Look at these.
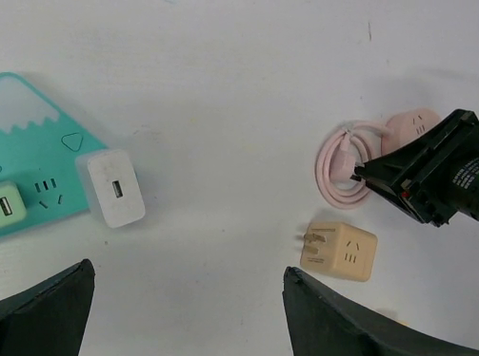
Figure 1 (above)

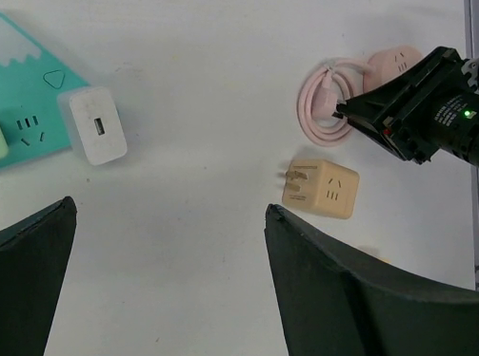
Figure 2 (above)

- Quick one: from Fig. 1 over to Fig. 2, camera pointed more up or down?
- Down
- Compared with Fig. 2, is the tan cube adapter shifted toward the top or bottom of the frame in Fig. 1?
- Bottom
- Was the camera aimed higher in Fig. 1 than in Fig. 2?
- Yes
